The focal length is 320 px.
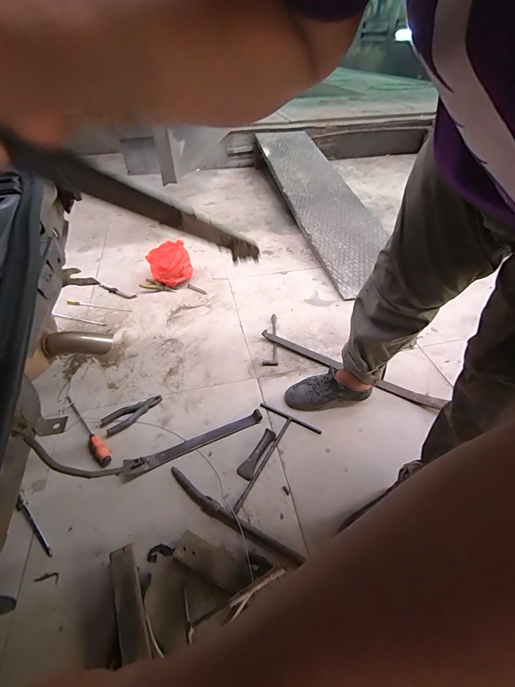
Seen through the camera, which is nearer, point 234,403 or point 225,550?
point 225,550

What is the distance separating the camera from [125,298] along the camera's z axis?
4.415 ft

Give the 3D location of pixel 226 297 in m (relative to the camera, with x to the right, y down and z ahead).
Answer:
(-0.131, -0.194, 1.340)

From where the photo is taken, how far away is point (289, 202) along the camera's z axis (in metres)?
1.81

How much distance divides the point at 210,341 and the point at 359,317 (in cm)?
57.2

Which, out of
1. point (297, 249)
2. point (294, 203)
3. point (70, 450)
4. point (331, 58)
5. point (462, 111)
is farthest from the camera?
point (294, 203)

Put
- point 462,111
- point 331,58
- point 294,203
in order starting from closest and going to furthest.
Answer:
1. point 462,111
2. point 331,58
3. point 294,203

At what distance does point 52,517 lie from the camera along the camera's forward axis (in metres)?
0.72

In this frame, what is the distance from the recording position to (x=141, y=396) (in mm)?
982

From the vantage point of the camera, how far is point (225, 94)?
23.8 cm

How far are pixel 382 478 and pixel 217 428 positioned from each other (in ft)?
1.46

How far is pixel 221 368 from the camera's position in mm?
1063

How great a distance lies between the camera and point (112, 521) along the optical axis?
73.2 centimetres

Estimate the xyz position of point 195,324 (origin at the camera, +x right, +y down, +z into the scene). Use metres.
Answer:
(-0.241, -0.073, 1.225)

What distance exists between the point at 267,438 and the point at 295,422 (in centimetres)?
9.9

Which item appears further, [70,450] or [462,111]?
[70,450]

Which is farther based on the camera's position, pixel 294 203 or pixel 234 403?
pixel 294 203

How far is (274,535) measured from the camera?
2.289ft

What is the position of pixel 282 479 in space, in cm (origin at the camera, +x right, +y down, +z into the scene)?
(6.2, 34.4, 79.8)

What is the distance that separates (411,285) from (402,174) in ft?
7.36

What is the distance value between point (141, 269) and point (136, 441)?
820 millimetres

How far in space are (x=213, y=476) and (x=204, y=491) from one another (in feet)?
0.14

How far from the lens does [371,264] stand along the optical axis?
1.43m
